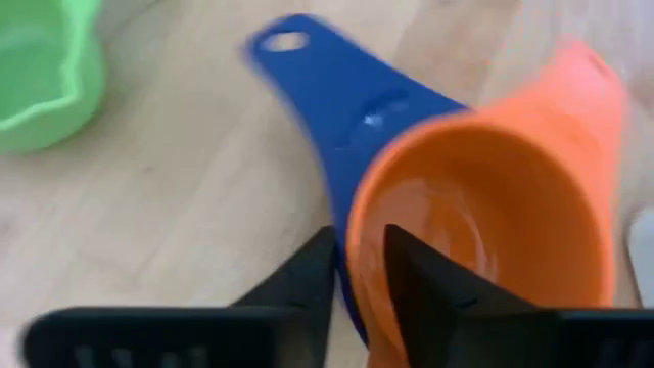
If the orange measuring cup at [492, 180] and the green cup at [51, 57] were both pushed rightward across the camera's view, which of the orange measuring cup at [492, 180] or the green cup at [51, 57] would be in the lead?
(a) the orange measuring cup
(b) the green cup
a
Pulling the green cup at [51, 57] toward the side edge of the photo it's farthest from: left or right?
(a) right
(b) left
a
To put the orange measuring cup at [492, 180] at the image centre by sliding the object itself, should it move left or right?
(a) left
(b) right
a
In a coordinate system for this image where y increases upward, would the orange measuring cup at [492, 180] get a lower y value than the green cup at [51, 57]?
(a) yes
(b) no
a
